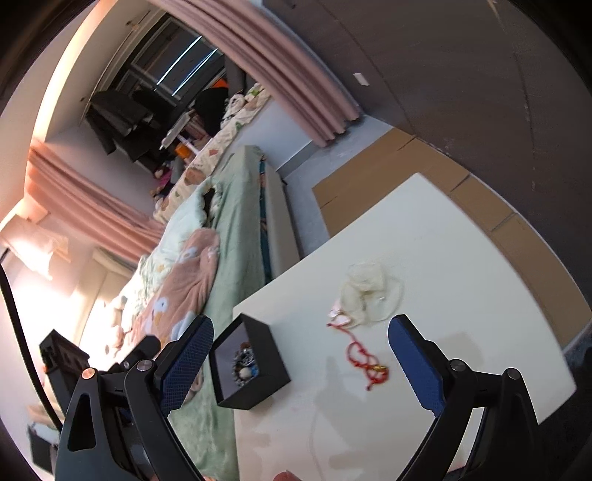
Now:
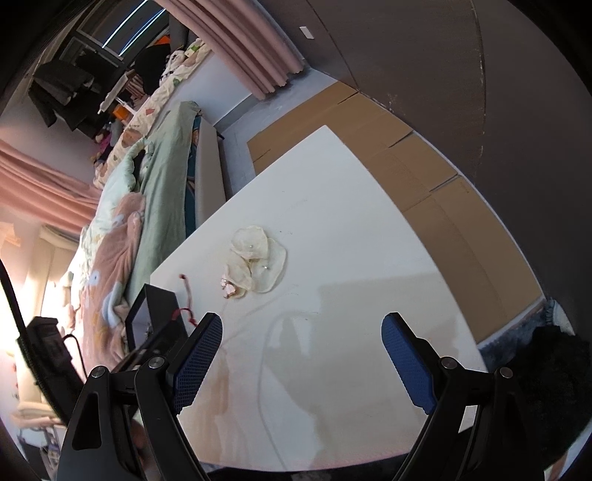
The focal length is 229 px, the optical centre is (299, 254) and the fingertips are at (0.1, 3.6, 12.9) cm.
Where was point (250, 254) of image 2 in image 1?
[368, 286]
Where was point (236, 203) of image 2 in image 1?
[343, 241]
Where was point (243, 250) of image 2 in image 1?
[359, 283]
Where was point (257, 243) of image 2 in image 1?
[372, 277]
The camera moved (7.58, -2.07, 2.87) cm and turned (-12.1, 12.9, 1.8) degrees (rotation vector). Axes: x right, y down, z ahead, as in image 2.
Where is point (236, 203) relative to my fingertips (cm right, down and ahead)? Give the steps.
Same point in image 1: (343, 241)
Lens distortion: too large to triangulate
Estimated depth ~ 32.0 cm
Right of the camera ~ -9.3 cm
Down from the camera ~ -7.5 cm
Offset = (right, down, depth) - fingertips = (-9.3, -7.5, 32.0) - (0.1, 3.6, 12.9) = (-9.4, -11.1, 19.1) cm
If I closed now, would that point be between the fingertips? no
